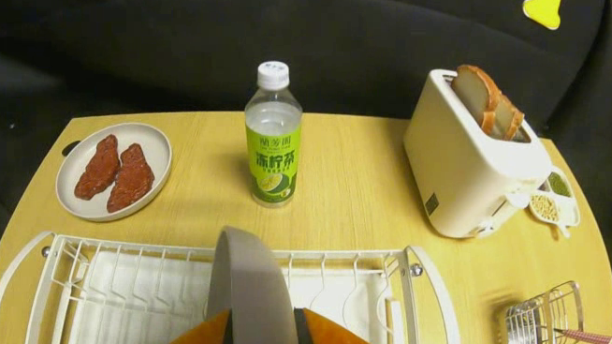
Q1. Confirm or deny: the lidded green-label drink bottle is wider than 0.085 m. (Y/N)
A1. N

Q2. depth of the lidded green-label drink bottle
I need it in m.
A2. 0.306 m

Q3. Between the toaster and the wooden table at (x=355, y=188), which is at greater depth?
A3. the wooden table

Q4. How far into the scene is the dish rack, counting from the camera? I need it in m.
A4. 0.307 m

